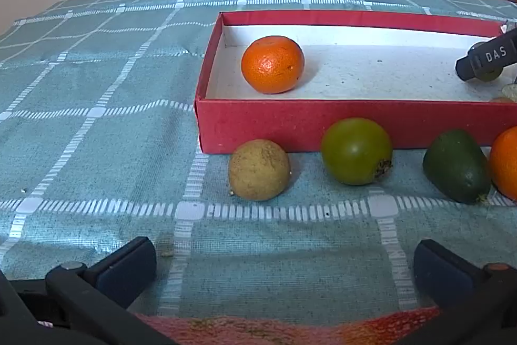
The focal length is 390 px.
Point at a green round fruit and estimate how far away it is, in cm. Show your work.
Position in the image: (355, 148)
Endpoints: (321, 151), (392, 151)
Apparent size = 392 − 321 = 71 px
Actual size ≈ 3.4 cm
Depth = focal length × actual size / apparent size = 390 × 3.4 / 71 = 18.7 cm
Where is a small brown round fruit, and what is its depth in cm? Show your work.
Position in the image: (259, 165)
Endpoints: (227, 170), (290, 170)
Apparent size = 290 − 227 = 63 px
Actual size ≈ 2.8 cm
Depth = focal length × actual size / apparent size = 390 × 2.8 / 63 = 17.3 cm
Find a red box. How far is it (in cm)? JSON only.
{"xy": [396, 60], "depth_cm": 33.7}
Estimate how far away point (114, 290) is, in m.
0.106
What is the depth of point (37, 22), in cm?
49.5
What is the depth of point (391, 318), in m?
0.120
